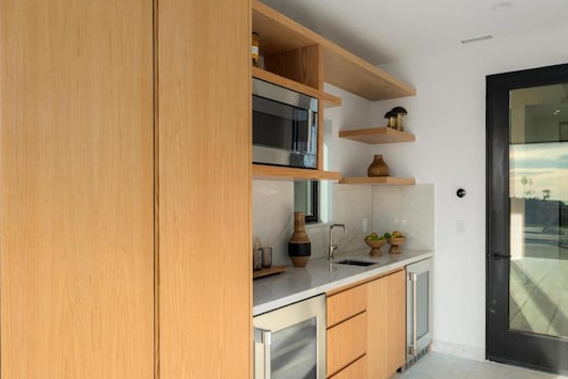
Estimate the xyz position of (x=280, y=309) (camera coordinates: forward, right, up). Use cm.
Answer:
(201, -2, -56)

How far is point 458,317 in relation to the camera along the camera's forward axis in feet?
11.9

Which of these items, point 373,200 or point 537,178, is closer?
point 537,178

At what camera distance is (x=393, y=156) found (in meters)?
4.00

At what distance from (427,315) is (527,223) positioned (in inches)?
44.3

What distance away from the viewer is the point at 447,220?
12.1 ft

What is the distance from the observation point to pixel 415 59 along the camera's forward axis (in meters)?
3.86

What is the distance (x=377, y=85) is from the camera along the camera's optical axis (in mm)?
3573

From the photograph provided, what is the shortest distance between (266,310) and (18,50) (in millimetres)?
1341

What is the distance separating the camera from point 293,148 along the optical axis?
7.95ft

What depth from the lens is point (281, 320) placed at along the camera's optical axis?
6.59ft

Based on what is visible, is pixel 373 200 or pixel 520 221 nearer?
pixel 520 221

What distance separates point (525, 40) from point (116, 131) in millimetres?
3300

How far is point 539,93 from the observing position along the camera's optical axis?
3280 mm

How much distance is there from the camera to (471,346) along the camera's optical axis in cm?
354

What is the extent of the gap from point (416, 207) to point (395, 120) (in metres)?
0.82

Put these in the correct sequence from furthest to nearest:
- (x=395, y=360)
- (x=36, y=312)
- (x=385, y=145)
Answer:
1. (x=385, y=145)
2. (x=395, y=360)
3. (x=36, y=312)

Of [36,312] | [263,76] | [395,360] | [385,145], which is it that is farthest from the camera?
[385,145]

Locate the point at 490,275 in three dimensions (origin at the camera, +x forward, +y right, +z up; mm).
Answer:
(3447, 1707, -714)

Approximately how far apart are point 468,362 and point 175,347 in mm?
2871

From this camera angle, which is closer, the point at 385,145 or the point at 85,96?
the point at 85,96

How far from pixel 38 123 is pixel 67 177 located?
16 centimetres

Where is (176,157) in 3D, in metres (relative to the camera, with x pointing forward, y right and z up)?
(1.50, -0.37, 0.11)
